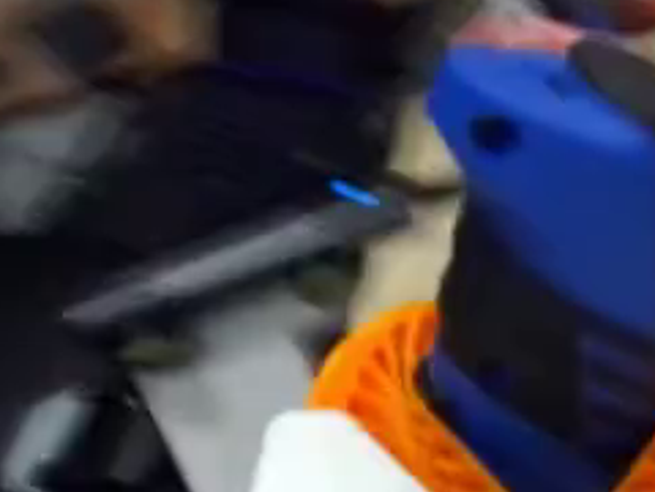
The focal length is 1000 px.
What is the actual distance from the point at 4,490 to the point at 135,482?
0.08m

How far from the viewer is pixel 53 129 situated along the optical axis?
3.22 m

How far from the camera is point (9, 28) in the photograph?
206.4cm

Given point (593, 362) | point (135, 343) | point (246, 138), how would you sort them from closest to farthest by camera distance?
1. point (593, 362)
2. point (135, 343)
3. point (246, 138)

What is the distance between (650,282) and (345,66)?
879 mm

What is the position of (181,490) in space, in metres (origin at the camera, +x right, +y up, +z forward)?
(-0.066, -0.114, 0.483)

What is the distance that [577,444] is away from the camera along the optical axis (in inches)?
6.38

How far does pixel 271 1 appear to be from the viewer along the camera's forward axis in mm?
1073

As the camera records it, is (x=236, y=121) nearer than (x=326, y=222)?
No

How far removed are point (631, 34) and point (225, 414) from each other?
85.6 cm

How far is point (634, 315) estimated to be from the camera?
15.2 centimetres

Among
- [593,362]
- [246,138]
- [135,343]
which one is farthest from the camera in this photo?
[246,138]

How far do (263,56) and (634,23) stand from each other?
1.332 feet

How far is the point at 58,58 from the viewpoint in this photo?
183.3 cm

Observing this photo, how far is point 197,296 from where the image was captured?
0.37 metres

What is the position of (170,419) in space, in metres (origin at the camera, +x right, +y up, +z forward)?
(-0.055, -0.063, 0.381)

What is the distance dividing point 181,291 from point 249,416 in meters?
0.05

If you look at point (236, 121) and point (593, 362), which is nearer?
point (593, 362)

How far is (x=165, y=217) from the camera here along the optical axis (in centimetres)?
107.9

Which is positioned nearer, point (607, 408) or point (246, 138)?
point (607, 408)

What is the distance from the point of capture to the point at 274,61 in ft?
3.57

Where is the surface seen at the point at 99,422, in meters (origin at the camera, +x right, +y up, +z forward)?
(-0.108, -0.087, 0.519)

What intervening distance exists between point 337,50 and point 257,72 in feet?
0.44
